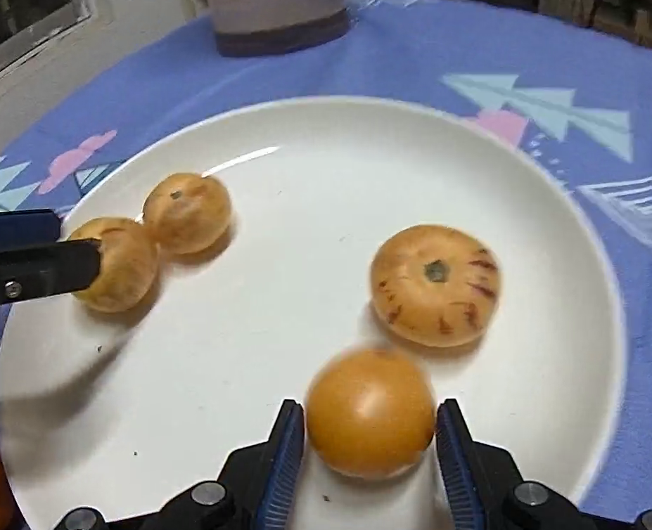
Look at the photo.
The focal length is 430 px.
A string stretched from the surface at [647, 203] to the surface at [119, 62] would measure 581 millimetres.
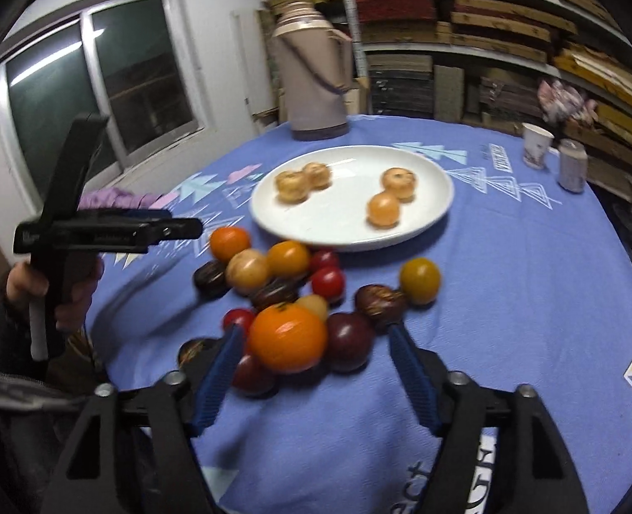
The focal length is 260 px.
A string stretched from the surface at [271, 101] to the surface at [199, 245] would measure 1676 millimetres.
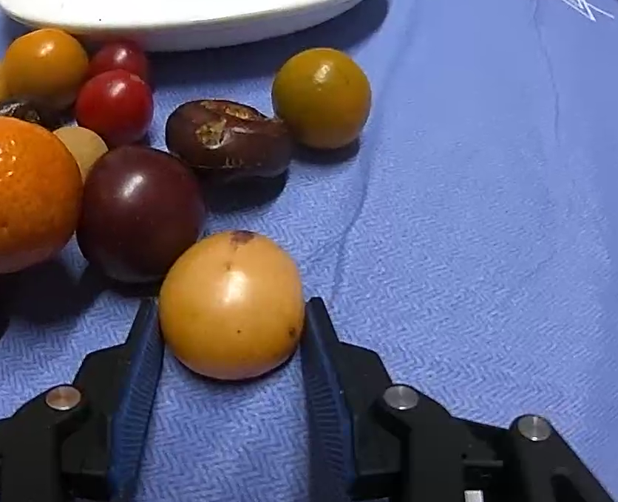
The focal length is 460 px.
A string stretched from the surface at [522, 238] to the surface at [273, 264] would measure 98 millimetres.
